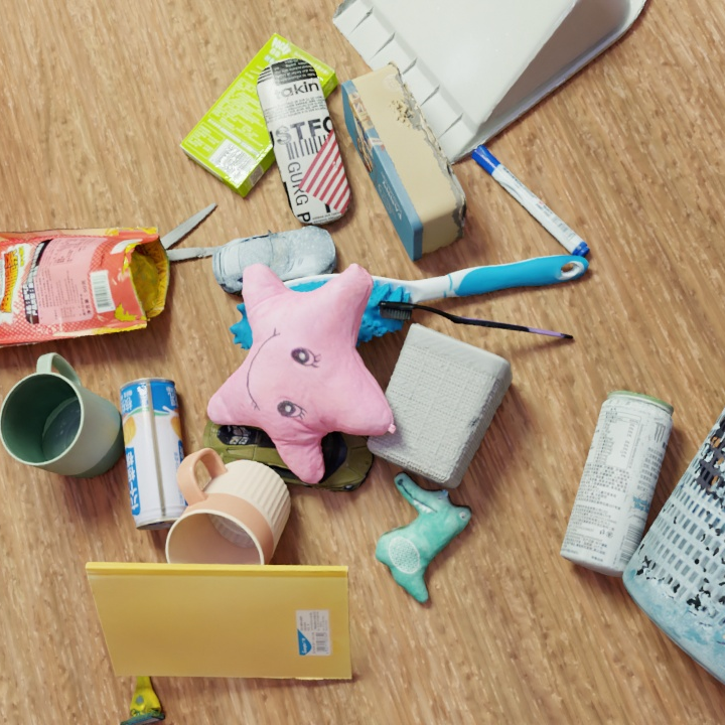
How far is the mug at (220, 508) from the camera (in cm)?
78.2
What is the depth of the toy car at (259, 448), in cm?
84.1
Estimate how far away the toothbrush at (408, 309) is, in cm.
80.0
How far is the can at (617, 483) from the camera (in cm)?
76.2
